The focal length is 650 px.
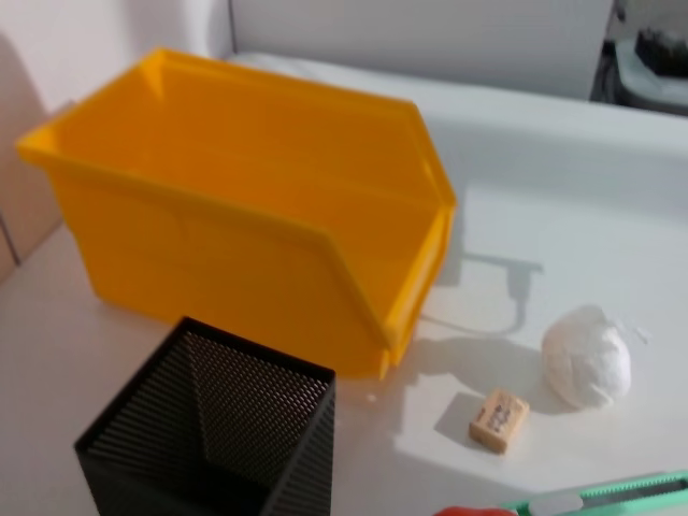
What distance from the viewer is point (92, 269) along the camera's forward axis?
411 mm

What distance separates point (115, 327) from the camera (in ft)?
1.383

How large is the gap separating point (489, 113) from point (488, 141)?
2.11 inches

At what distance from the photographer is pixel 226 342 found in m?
0.274

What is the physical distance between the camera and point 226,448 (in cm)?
32.3

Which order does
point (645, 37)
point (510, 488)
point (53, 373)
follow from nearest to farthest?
point (510, 488)
point (53, 373)
point (645, 37)

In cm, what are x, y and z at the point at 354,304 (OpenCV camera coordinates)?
(0.9, 2.2, 32.8)

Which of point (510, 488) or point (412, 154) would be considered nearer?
point (510, 488)

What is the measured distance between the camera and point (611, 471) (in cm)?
35.2

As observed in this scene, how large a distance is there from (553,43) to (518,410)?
0.467 meters

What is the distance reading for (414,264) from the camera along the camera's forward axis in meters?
0.383

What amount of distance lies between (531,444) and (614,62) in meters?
1.821

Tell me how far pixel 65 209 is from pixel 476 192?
32.0 centimetres

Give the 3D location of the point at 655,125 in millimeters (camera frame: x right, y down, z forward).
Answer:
(306, -131, 636)

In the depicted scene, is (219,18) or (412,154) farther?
(219,18)

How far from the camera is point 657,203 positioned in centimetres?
53.8

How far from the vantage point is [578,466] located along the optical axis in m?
0.354

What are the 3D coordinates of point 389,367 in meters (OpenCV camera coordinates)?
(0.032, 0.065, 0.402)

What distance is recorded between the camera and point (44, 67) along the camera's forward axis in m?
0.456

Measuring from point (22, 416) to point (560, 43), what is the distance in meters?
0.606

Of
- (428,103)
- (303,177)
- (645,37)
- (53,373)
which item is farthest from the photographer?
(645,37)

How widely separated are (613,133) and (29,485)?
55.6 centimetres

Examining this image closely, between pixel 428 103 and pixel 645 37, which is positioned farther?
pixel 645 37
